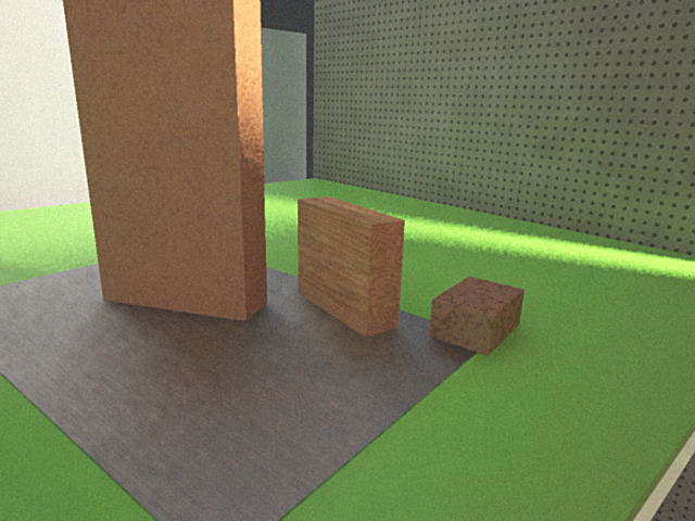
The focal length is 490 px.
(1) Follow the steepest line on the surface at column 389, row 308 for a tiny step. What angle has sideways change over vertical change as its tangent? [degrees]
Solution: 0°
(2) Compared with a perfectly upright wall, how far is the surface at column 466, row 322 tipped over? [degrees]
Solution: 0°
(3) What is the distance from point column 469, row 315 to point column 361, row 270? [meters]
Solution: 0.078 m
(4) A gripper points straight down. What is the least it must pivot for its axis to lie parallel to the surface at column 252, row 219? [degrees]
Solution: 0°
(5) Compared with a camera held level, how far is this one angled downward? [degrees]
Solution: 18°
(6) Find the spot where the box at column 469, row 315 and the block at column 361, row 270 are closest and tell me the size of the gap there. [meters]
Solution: 0.025 m
